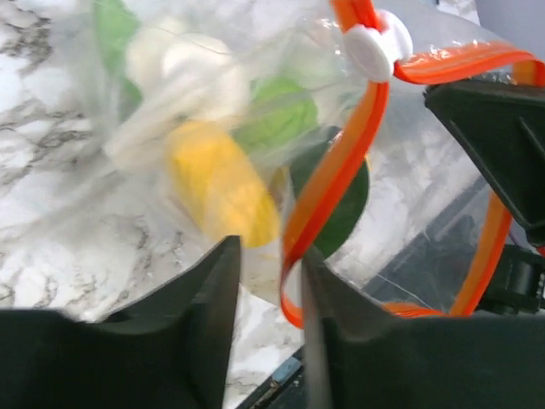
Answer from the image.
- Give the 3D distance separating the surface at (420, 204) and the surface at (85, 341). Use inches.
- Roughly 21.8 inches in a straight line.
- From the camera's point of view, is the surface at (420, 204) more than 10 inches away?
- yes
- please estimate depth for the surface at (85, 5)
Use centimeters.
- Around 29.7 centimeters.
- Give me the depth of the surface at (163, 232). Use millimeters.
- It's 341 millimeters away.
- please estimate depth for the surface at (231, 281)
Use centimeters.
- It's roughly 12.0 centimeters from the lens.
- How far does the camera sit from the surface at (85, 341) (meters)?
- Somewhere near 0.040 meters.
